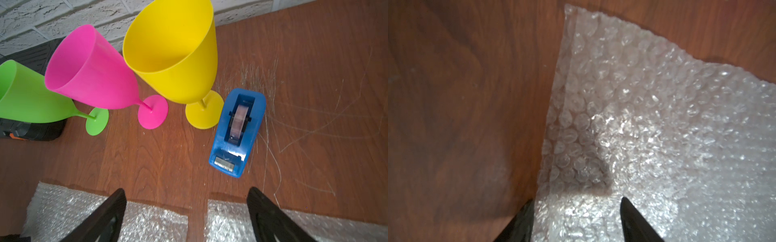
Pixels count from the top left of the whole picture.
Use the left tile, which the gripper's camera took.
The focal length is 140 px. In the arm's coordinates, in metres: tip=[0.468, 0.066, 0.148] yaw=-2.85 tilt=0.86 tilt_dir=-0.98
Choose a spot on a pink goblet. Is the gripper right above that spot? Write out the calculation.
Pink goblet: pixel (92, 69)
Spot straight below the gripper: (216, 182)
Gap right in the image: about -0.100 m
Gap up in the image: about 0.109 m
Image right, in the arm's axes = (cos(yaw), sin(yaw)) = (cos(-2.85), sin(-2.85)) = (-0.958, -0.287)
Image up, in the arm's axes = (-sin(yaw), cos(yaw)) = (0.287, -0.958)
Move = gap right * image right + gap up * image up = -0.100 * (-0.958, -0.287) + 0.109 * (0.287, -0.958) = (0.127, -0.076) m
New position = tip + move = (0.468, 0.066) + (0.127, -0.076) = (0.595, -0.010) m
Length of the move = sqrt(0.127^2 + (-0.076)^2) = 0.148 m
Lined up (within 0.02 m)? 0.148 >= 0.02, so no
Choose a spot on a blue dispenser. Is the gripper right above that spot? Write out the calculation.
Blue dispenser: pixel (237, 134)
Spot straight below the gripper: (216, 182)
Gap right in the image: about 0.038 m
Gap up in the image: about 0.060 m
Image right, in the arm's axes = (cos(yaw), sin(yaw)) = (cos(-2.85), sin(-2.85)) = (-0.958, -0.287)
Image up, in the arm's axes = (-sin(yaw), cos(yaw)) = (0.287, -0.958)
Move = gap right * image right + gap up * image up = 0.038 * (-0.958, -0.287) + 0.060 * (0.287, -0.958) = (-0.019, -0.068) m
New position = tip + move = (0.468, 0.066) + (-0.019, -0.068) = (0.449, -0.002) m
Length of the move = sqrt((-0.019)^2 + (-0.068)^2) = 0.071 m
Lined up (within 0.02 m)? 0.071 >= 0.02, so no
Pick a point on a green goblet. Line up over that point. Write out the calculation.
Green goblet: pixel (27, 99)
Spot straight below the gripper: (216, 182)
Gap right in the image: about -0.252 m
Gap up in the image: about 0.108 m
Image right, in the arm's axes = (cos(yaw), sin(yaw)) = (cos(-2.85), sin(-2.85)) = (-0.958, -0.287)
Image up, in the arm's axes = (-sin(yaw), cos(yaw)) = (0.287, -0.958)
Move = gap right * image right + gap up * image up = -0.252 * (-0.958, -0.287) + 0.108 * (0.287, -0.958) = (0.272, -0.031) m
New position = tip + move = (0.468, 0.066) + (0.272, -0.031) = (0.740, 0.035) m
Length of the move = sqrt(0.272^2 + (-0.031)^2) = 0.274 m
Already lined up (within 0.02 m)? 0.274 >= 0.02, so no
